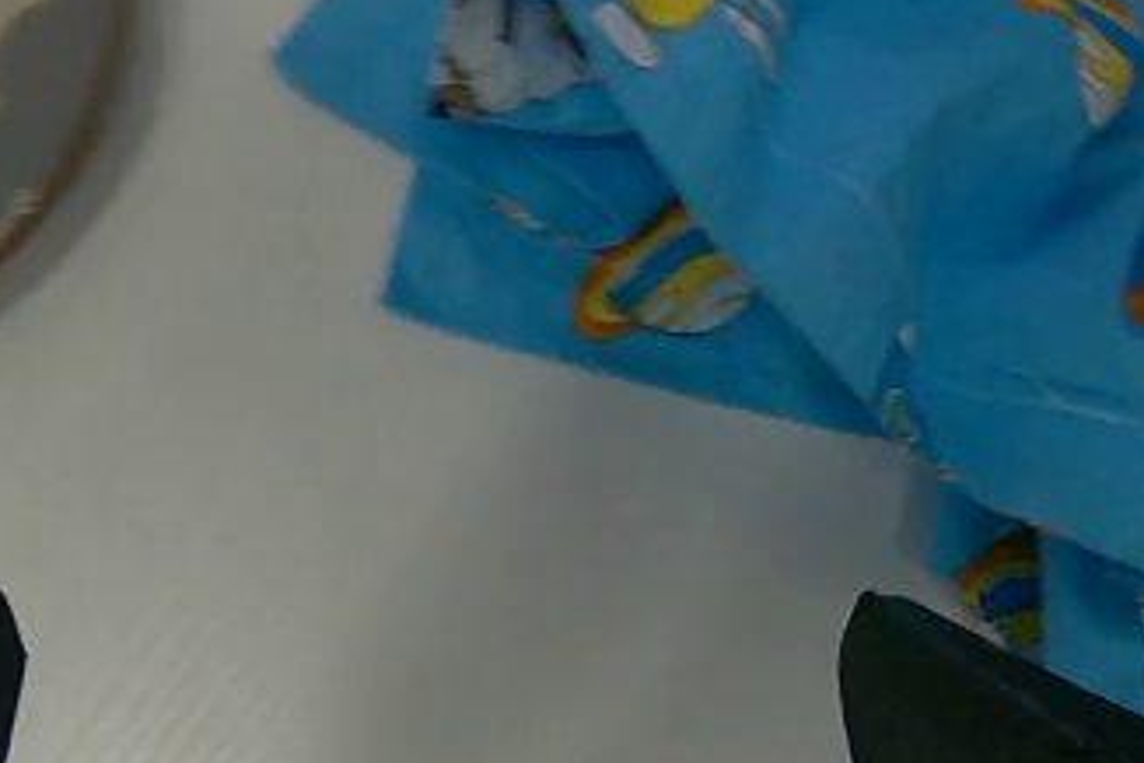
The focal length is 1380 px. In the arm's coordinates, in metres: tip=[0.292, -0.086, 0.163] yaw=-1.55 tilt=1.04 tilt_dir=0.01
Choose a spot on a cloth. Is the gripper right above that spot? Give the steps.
Cloth: pixel (827, 141)
Where the gripper would land: (426, 661)
Offset right in the image ≈ 0.079 m
Offset up in the image ≈ 0.097 m
Image right, in the arm's axes = (cos(yaw), sin(yaw)) = (cos(-1.55), sin(-1.55)) = (0.021, -1.000)
Image up, in the arm's axes = (-sin(yaw), cos(yaw)) = (1.000, 0.021)
Move = offset right × image right + offset up × image up = 0.079 × (0.021, -1.000) + 0.097 × (1.000, 0.021) = (0.099, -0.077) m
Target = tip + move = (0.292, -0.086) + (0.099, -0.077) = (0.391, -0.163) m
Distance to move = √(0.099² + (-0.077)²) = 0.125 m
Lined up (within 0.02 m)? 0.125 ≥ 0.02, so no
